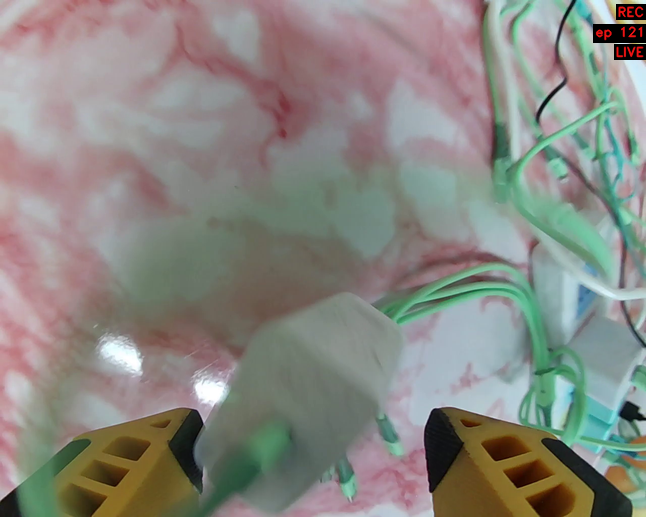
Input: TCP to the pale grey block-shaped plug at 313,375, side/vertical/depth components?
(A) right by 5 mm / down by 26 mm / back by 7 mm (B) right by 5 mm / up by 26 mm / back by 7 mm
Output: (B) right by 5 mm / up by 26 mm / back by 7 mm
